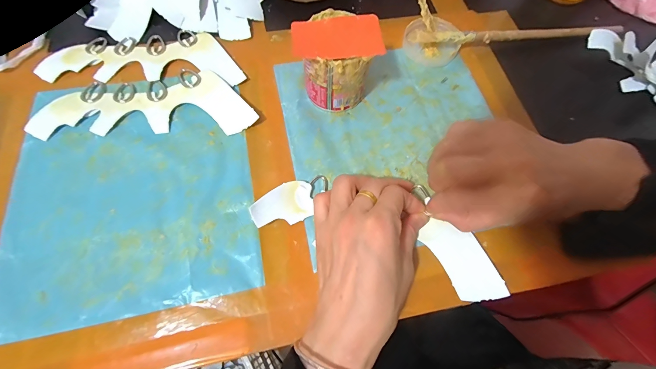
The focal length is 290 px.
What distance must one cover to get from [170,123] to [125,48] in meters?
0.123

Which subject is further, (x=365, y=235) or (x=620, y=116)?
(x=620, y=116)

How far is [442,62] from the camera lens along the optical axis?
34.6 centimetres

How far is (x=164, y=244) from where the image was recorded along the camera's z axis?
0.260 m

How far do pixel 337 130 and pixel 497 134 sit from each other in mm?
150

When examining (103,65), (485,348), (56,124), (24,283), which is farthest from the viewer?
(485,348)

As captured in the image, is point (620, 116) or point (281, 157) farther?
point (620, 116)

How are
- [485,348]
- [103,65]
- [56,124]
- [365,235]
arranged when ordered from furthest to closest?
[485,348] > [103,65] > [56,124] > [365,235]

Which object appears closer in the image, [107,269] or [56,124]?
[107,269]

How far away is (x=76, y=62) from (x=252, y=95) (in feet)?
0.671

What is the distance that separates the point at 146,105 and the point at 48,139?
98 millimetres

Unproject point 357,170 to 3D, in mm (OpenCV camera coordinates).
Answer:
(29, -14, 293)

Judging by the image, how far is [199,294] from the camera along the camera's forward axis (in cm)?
24.5

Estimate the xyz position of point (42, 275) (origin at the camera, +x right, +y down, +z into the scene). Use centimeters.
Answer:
(-24.4, 7.8, 25.1)

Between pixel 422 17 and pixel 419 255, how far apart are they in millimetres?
279

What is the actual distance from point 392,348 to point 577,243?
0.823ft

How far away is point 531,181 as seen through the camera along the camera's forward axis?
197mm

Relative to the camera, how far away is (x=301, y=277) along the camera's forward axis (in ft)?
0.833

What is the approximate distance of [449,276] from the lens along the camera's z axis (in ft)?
0.834

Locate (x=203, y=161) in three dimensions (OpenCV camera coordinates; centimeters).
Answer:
(-12.4, -2.3, 29.3)

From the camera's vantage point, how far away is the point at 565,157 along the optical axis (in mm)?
218

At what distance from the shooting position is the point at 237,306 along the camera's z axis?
0.803ft

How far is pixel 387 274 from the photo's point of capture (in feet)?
0.655
